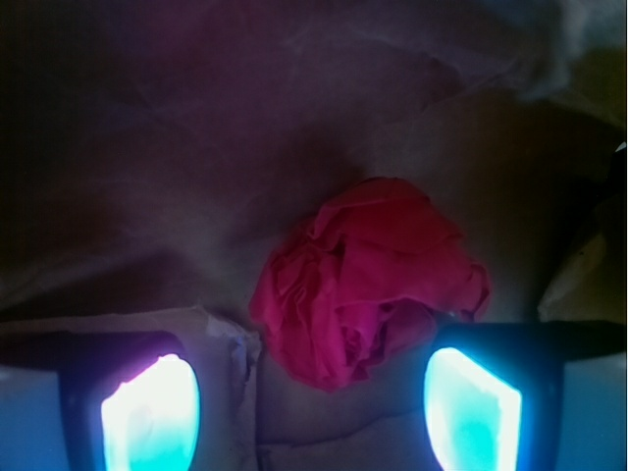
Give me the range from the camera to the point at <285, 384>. 8.8 centimeters.
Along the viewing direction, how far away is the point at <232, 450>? 8.5 centimeters.
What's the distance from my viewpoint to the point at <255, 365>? 8.6 centimeters.
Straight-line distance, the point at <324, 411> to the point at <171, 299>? 5.3 centimeters.
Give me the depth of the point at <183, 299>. 8.3 centimeters.
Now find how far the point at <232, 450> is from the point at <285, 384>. 2.3 centimeters.
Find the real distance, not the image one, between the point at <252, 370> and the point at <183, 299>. 2.6 centimeters.
